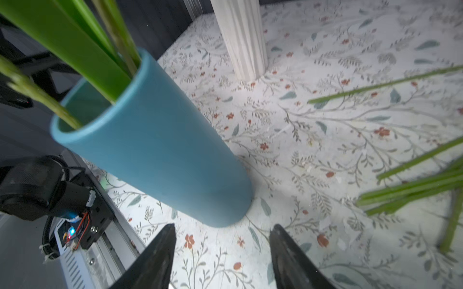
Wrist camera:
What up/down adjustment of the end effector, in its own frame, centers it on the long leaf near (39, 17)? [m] Up 0.099 m
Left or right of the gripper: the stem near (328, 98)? Right
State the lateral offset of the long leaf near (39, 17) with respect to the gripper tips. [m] Left 0.069 m
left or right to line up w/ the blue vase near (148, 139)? Left
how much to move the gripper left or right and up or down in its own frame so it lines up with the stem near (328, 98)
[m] Right 0.189 m / up 0.022 m
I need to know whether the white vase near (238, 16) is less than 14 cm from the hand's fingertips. No
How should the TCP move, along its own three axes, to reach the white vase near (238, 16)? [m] Right 0.031 m / up 0.141 m / forward 0.277 m
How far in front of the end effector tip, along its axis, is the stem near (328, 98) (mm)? 221 mm
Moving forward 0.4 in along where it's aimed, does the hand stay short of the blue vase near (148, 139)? Yes
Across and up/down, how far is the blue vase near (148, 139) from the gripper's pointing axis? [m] Left 0.041 m / up 0.047 m
